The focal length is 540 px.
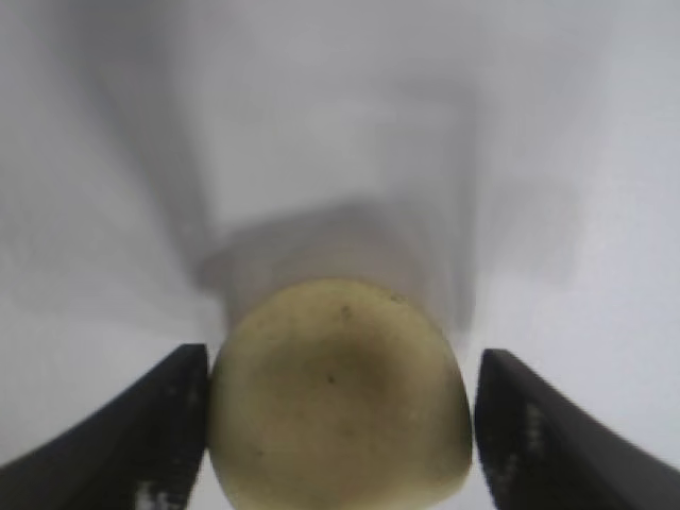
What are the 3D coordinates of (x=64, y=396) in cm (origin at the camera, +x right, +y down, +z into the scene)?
(-7.8, 4.3, 15.5)

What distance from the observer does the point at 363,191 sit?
0.414 ft

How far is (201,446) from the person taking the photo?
0.114 m

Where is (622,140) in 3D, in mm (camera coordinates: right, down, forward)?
(61, -23, 118)

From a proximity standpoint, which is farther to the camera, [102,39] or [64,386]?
[64,386]

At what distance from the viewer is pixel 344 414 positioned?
107 millimetres

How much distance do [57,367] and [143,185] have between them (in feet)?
0.202

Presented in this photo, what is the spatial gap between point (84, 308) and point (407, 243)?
8.6 cm

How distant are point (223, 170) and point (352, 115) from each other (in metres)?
0.033

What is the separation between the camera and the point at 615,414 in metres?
0.146

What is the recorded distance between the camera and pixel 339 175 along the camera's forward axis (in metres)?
0.125

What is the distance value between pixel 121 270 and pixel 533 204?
10.2cm

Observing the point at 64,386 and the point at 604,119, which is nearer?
the point at 604,119

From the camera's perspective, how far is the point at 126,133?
0.405ft

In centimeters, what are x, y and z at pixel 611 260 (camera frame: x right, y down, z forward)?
(6.4, 0.4, 12.8)

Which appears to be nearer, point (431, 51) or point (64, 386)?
point (431, 51)

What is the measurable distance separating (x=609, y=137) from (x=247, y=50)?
0.262ft

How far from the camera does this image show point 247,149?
124 millimetres

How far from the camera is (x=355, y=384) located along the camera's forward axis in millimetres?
108

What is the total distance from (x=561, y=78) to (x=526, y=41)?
0.035 feet

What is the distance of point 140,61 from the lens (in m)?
0.117
